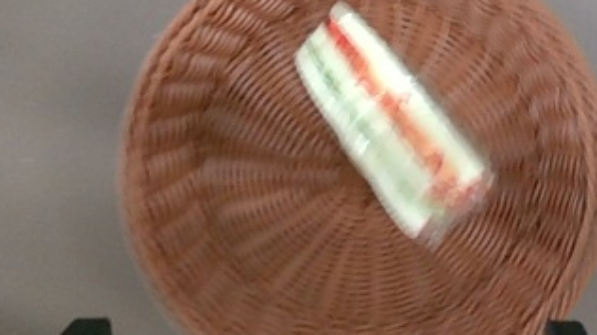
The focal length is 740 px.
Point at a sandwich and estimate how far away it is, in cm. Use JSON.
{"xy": [393, 122], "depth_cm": 38.0}
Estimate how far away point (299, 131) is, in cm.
47.1
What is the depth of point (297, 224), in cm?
48.2
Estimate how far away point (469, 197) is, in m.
0.366
